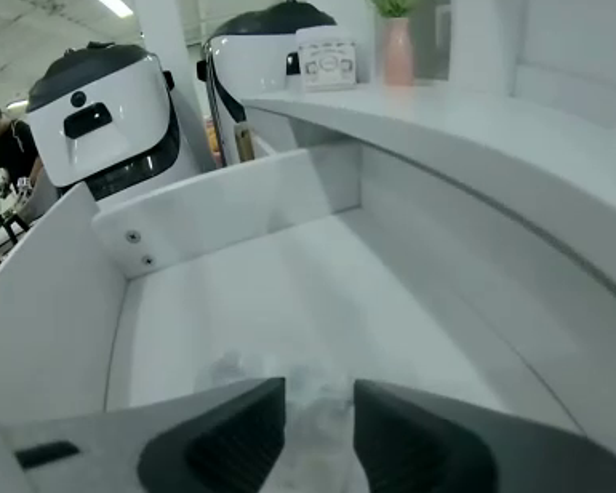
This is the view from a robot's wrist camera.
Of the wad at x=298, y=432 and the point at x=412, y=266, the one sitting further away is the point at x=412, y=266.
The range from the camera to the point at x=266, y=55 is 28.7 inches.
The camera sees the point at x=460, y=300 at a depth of 6.5 inches.
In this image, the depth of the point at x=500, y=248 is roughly 4.8 inches.
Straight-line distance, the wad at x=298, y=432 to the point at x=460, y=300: 5.9 inches.
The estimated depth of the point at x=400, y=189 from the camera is 8.0 inches.
